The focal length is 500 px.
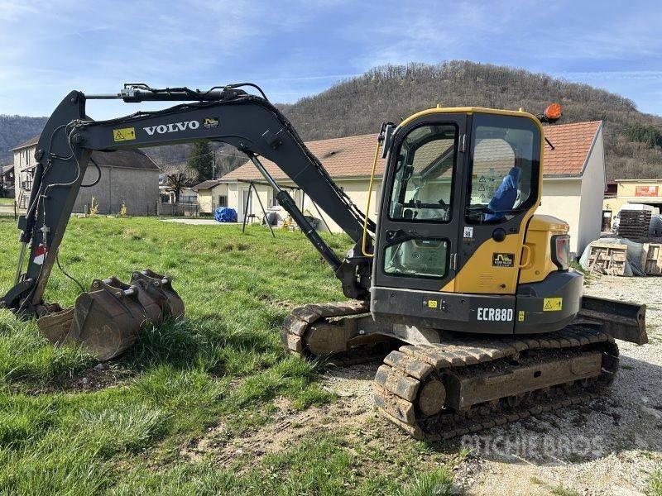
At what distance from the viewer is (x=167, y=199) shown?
5738cm

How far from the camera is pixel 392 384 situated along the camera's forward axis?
4238 mm

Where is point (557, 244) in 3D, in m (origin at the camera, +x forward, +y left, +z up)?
(5.04, -2.29, 0.04)

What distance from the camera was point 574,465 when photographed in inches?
158

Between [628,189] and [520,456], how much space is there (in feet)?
156

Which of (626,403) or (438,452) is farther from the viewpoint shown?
(626,403)

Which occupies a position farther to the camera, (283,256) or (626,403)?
(283,256)

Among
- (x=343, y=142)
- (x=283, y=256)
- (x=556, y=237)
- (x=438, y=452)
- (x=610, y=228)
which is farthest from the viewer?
(x=610, y=228)

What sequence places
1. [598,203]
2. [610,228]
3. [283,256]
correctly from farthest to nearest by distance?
1. [610,228]
2. [598,203]
3. [283,256]

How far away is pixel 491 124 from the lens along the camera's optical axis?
4551 millimetres

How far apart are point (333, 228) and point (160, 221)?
28.4ft

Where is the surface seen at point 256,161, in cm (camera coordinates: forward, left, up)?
(589, 88, 102)

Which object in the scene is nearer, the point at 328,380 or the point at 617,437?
the point at 617,437

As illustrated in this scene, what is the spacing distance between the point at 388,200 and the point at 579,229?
14.9 m

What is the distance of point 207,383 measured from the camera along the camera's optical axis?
4930mm

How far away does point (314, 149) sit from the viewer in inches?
1229

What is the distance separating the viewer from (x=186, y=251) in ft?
49.0

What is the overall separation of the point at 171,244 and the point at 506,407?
13.2 m

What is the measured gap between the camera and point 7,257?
39.5 ft

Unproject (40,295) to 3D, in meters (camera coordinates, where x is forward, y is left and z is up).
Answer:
(6.20, 3.61, -0.59)

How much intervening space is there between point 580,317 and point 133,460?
16.9 feet

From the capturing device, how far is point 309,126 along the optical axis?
72188 mm

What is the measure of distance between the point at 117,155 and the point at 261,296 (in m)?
42.0
